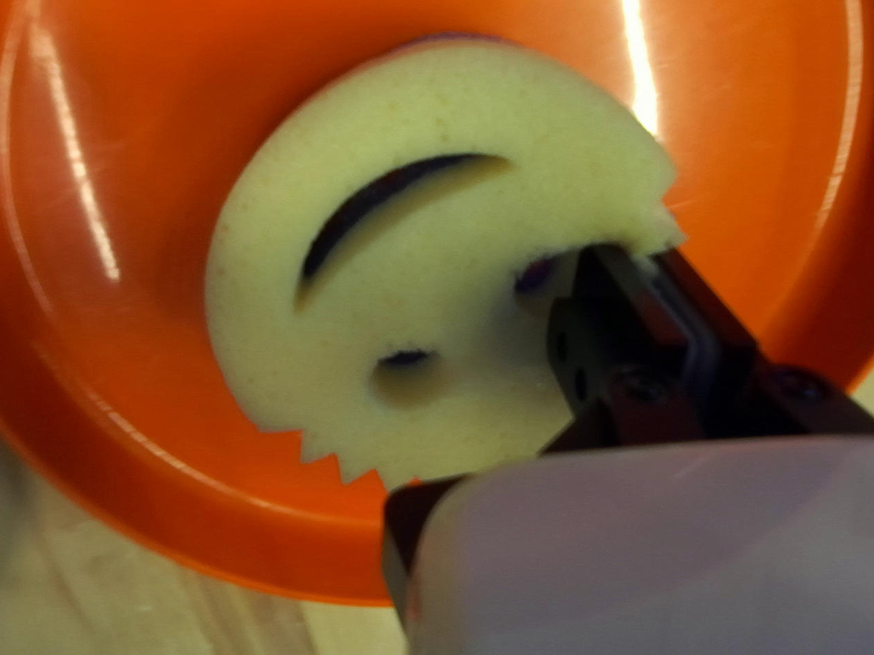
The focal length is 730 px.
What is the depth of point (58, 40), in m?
0.16
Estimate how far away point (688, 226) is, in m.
0.20
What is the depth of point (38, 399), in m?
0.19
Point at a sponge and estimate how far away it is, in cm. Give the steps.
Location: (387, 285)
Endpoints: (304, 460), (552, 60)
Span in the image = √((552 - 304)² + (460 - 60)²) = 471 px
True span ≈ 10.2 cm
Depth = focal length · true span / span in the image = 730 · 10.2 / 471 = 15.8 cm
